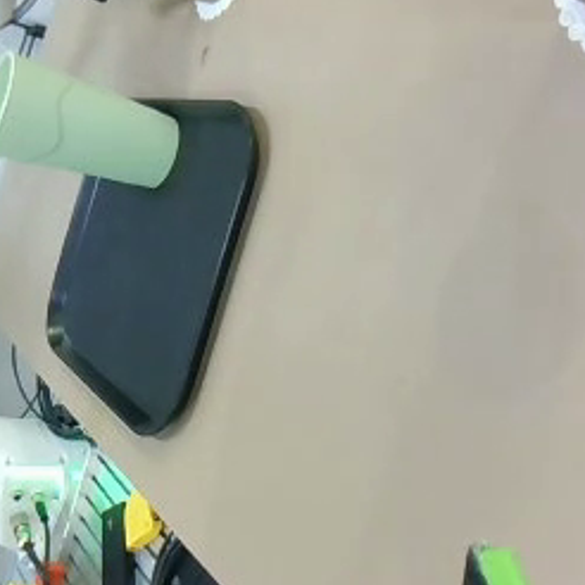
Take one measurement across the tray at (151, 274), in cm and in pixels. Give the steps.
True size ≈ 26.3 cm
Opposite edges: (105, 402), (195, 101)
Apparent size = √((195 - 105)² + (402 - 101)²) = 314 px
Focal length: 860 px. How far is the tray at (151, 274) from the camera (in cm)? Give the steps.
Depth = focal length · true size / apparent size = 860 · 26.3 / 314 = 72.0 cm
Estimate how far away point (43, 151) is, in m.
0.664
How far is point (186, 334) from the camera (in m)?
0.642
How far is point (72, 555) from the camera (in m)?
1.101
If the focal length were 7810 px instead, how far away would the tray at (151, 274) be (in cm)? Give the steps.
Depth = focal length · true size / apparent size = 7810 · 26.3 / 314 = 654.1 cm
